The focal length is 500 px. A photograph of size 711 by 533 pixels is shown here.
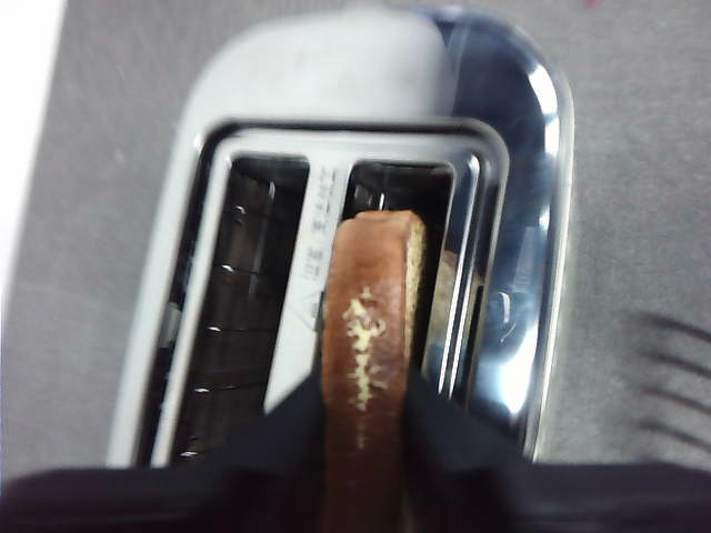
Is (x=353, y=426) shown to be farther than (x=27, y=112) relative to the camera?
No

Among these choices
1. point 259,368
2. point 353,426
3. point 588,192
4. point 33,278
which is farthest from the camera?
point 33,278

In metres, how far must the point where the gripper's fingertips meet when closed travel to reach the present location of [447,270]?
0.044

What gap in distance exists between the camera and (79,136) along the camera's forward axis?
1.696 ft

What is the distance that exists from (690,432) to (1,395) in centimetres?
62.1

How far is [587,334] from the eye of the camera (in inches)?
11.95

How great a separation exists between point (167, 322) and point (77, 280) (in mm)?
356

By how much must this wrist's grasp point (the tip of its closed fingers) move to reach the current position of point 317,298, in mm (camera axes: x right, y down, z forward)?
(-16, -16, 45)

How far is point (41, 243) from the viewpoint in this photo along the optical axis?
0.526 metres

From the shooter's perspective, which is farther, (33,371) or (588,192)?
(33,371)

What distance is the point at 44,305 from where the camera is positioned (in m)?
0.518

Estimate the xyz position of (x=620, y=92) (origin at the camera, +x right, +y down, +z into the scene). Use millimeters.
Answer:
(157, -107, 310)

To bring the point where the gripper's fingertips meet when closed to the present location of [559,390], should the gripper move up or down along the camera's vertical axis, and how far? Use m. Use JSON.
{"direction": "down", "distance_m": 0.048}

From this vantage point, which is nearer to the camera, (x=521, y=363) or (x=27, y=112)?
(x=521, y=363)

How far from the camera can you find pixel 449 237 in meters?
0.158

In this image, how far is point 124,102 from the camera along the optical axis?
1.623ft

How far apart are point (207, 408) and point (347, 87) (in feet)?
0.458

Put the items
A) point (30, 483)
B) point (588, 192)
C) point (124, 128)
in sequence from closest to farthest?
point (30, 483) < point (588, 192) < point (124, 128)

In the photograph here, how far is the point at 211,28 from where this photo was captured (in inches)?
18.16

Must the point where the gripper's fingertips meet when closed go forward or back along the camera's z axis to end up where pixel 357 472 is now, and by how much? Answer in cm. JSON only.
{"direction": "back", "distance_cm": 3.3}

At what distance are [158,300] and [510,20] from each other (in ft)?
0.961

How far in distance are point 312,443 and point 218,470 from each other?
0.036 meters

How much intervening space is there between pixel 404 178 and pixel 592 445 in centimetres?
22.0

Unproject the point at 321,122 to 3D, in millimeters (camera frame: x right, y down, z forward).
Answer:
(-16, -53, 187)

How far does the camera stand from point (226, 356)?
0.214 metres

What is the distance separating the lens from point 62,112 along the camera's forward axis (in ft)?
1.745

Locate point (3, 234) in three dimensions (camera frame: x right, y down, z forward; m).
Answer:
(-0.377, -0.034, 0.530)
